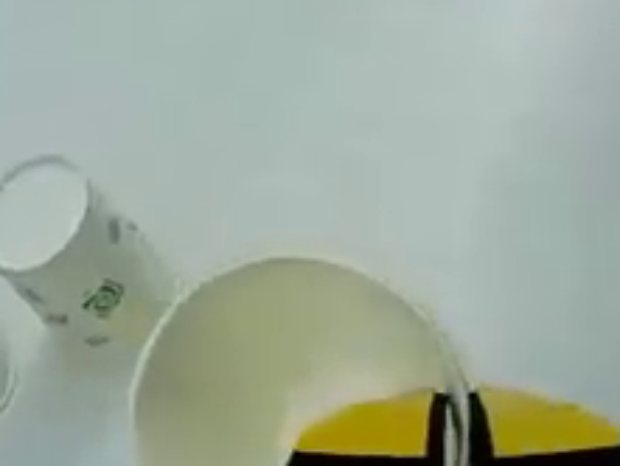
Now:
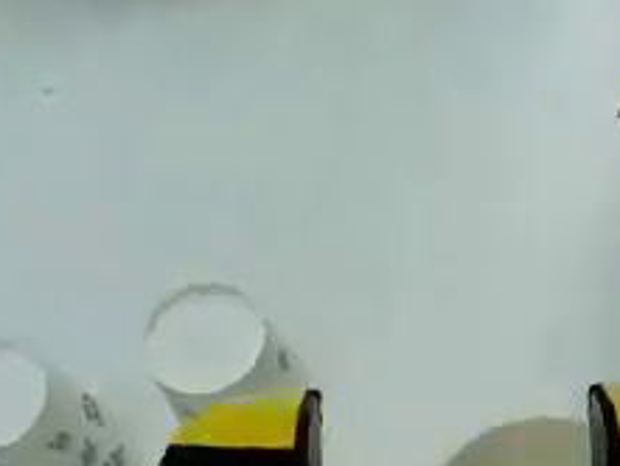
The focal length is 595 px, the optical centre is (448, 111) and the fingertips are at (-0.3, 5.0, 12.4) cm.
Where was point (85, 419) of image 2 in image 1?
out of view
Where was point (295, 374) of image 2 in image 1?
[136, 252]
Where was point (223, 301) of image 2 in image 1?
[51, 171]
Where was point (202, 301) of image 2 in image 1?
[34, 172]
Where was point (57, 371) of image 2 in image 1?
out of view
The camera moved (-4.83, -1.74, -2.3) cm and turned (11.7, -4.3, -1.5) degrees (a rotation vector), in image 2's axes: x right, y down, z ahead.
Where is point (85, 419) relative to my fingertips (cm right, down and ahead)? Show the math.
In image 1: out of view, so can't triangulate
Depth by eye ≈ 19.5 cm
Right of the camera ≈ -15.6 cm
Down from the camera ≈ 13.2 cm
From the fingertips = (right, down, depth) - fingertips = (-15.6, 13.2, 19.5) - (-0.3, 5.0, 12.4) = (-15.3, 8.2, 7.1) cm
Is that point where the fingertips would close? no
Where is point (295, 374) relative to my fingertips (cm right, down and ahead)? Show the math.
In image 1: (136, 252)
Lens distortion: too large to triangulate
Depth by eye ≈ 23.6 cm
Right of the camera ≈ -6.7 cm
Down from the camera ≈ 11.5 cm
From the fingertips = (right, down, depth) - fingertips = (-6.7, 11.5, 23.6) - (-0.3, 5.0, 12.4) = (-6.4, 6.5, 11.2) cm
Is that point where the fingertips would close? no
